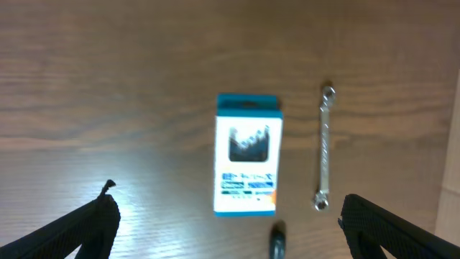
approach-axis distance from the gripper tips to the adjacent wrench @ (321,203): 176mm.
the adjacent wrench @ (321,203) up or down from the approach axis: Down.
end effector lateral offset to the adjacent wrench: 127mm to the right.
